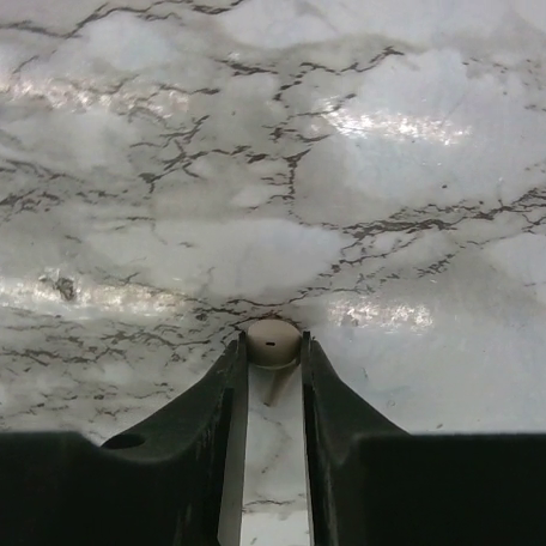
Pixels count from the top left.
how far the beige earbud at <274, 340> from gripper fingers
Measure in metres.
0.004

